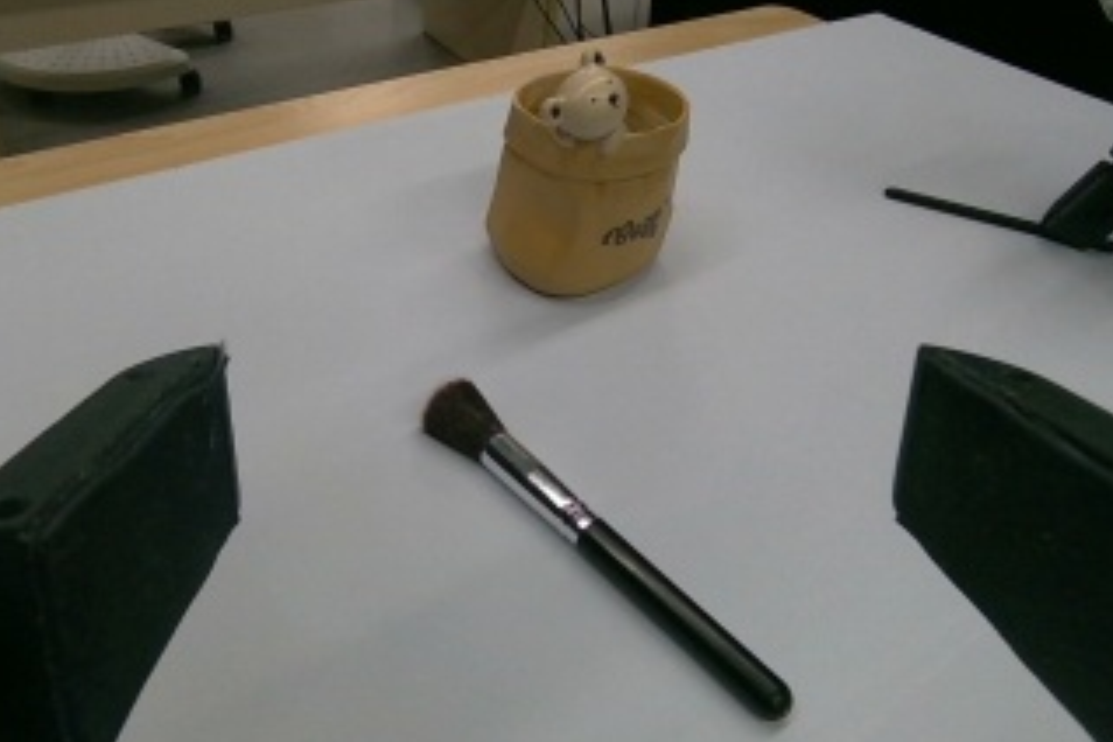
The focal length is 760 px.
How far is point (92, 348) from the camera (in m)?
0.308
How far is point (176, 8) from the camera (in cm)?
135.0
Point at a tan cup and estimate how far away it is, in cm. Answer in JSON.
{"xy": [582, 201], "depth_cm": 30.9}
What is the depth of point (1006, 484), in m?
0.078
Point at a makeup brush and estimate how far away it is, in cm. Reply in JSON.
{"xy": [463, 425], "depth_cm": 26.8}
